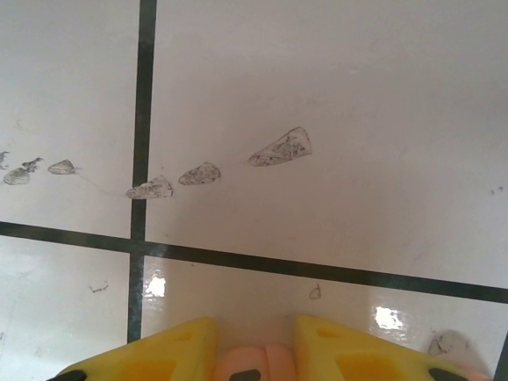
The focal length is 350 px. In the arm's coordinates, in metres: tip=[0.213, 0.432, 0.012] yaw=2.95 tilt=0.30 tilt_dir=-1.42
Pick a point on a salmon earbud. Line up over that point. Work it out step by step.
Salmon earbud: at (252, 376)
Spot straight below the gripper: (254, 334)
Gap right in the image: about -0.001 m
Gap up in the image: about -0.006 m
Image right, in the arm's axes = (cos(yaw), sin(yaw)) = (cos(2.95), sin(2.95)) = (-0.982, 0.190)
Image up, in the arm's axes = (-sin(yaw), cos(yaw)) = (-0.190, -0.982)
Move = gap right * image right + gap up * image up = -0.001 * (-0.982, 0.190) + (-0.006) * (-0.190, -0.982) = (0.002, 0.006) m
Target = tip + move = (0.213, 0.432) + (0.002, 0.006) = (0.215, 0.438) m
Length of the move = sqrt(0.002^2 + 0.006^2) = 0.006 m
Lined up to begin with (within 0.02 m)? 0.006 < 0.02, so yes
